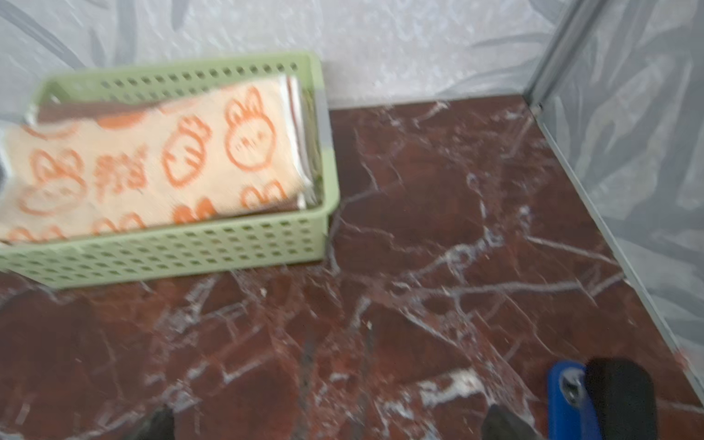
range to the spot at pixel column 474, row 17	41.2 centimetres
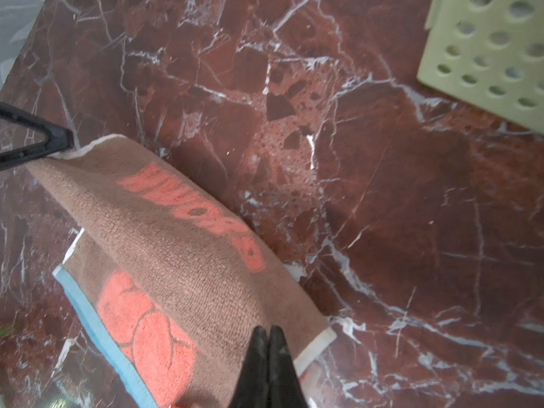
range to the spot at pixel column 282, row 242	18.5 centimetres
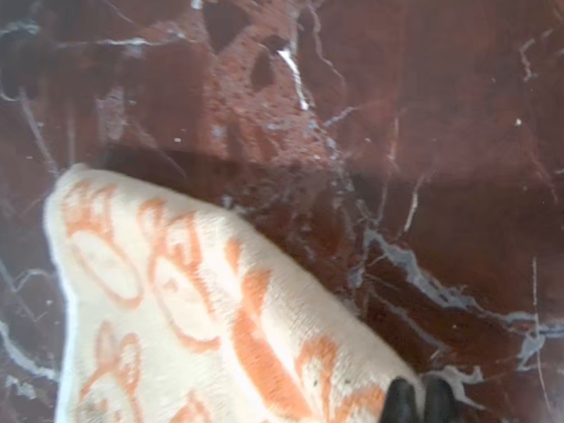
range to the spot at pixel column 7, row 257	36.7 centimetres
